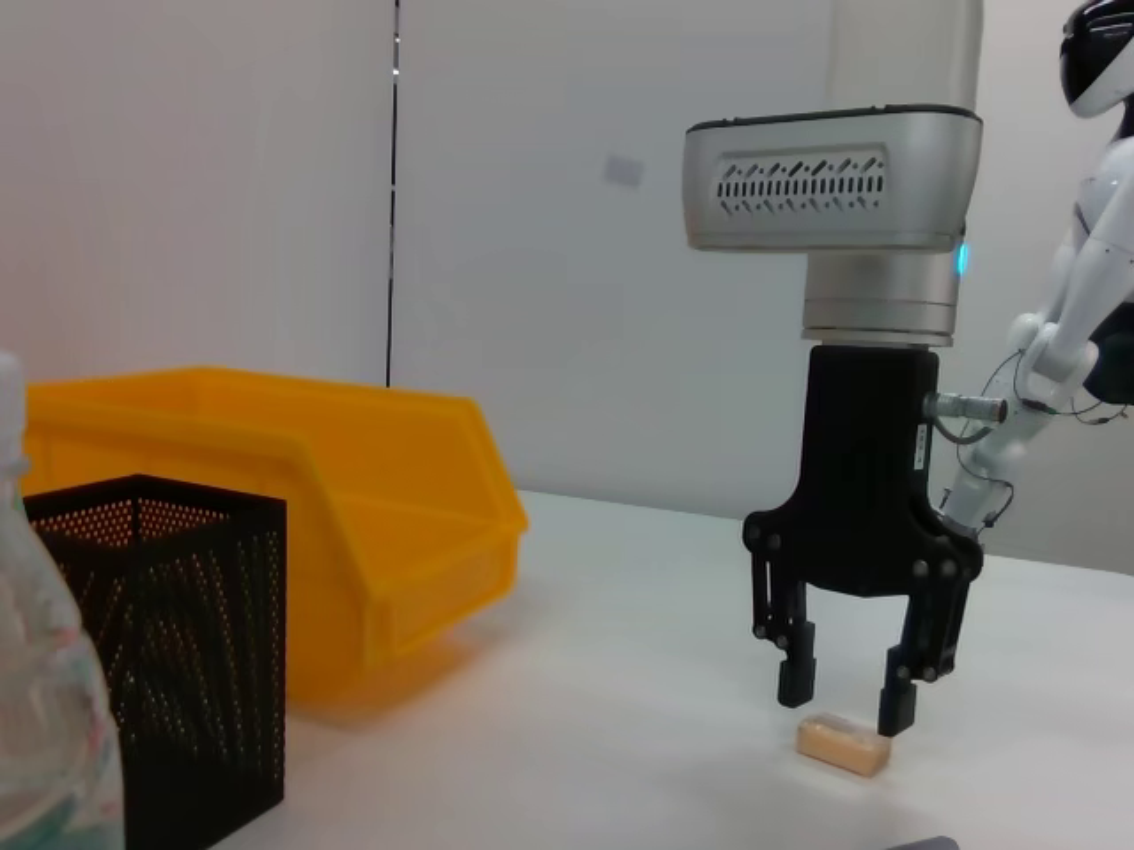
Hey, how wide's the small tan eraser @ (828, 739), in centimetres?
1.9
